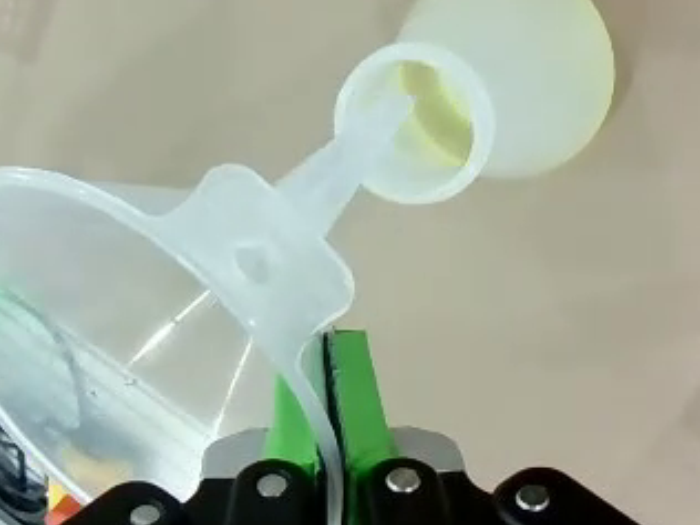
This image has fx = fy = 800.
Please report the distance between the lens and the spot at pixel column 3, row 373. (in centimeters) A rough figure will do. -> 16
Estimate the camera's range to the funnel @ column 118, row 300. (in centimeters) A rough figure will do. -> 16
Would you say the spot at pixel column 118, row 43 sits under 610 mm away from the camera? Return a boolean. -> true
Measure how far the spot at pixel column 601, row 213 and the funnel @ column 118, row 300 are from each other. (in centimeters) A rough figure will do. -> 28
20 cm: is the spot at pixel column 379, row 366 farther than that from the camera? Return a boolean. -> true
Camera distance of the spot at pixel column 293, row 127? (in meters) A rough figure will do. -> 0.43
